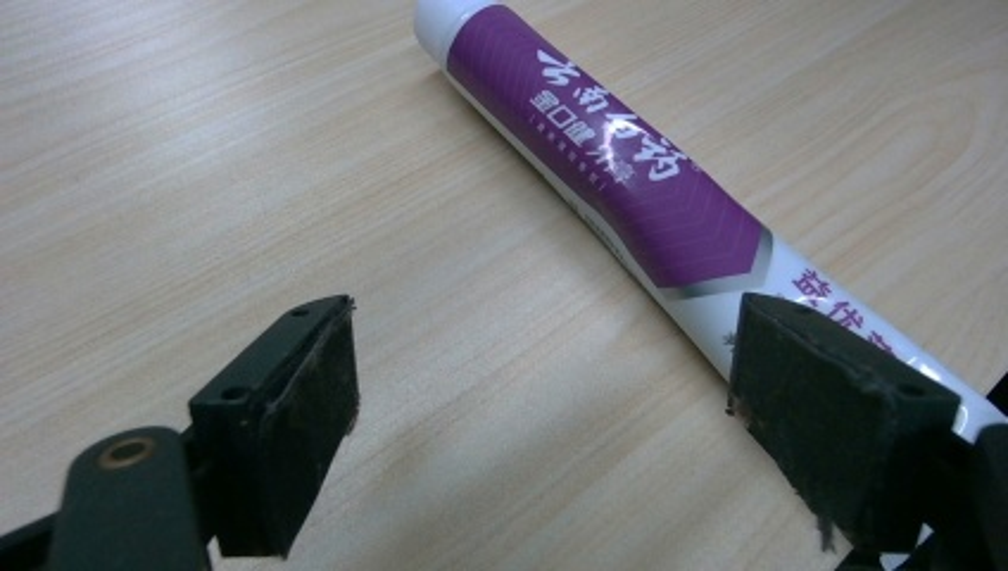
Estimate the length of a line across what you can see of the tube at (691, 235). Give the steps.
True span ≈ 3.2 cm
Edges: (646, 291), (726, 193)
Apparent span = √((726 - 646)² + (291 - 193)²) = 127 px
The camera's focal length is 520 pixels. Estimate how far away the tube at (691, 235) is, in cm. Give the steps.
Depth = focal length × true span / apparent span = 520 × 3.2 / 127 = 13.1 cm
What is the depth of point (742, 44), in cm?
20.6
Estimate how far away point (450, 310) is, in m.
0.142
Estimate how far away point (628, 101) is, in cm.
18.7
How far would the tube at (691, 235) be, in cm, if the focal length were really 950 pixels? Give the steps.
Depth = focal length × true span / apparent span = 950 × 3.2 / 127 = 23.9 cm
